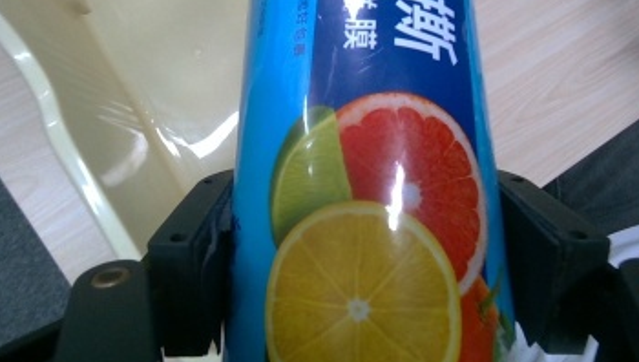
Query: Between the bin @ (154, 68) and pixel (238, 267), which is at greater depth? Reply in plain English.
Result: The bin @ (154, 68) is farther.
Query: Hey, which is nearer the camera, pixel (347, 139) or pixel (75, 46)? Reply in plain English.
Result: Pixel (347, 139) is nearer the lens.
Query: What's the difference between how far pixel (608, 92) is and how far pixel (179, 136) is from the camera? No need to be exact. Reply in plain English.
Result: Approximately 3 inches.
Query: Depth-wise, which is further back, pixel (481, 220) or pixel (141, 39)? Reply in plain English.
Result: Pixel (141, 39) sits farther back.
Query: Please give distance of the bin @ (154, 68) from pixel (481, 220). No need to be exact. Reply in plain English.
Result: Best guess: 13 inches.
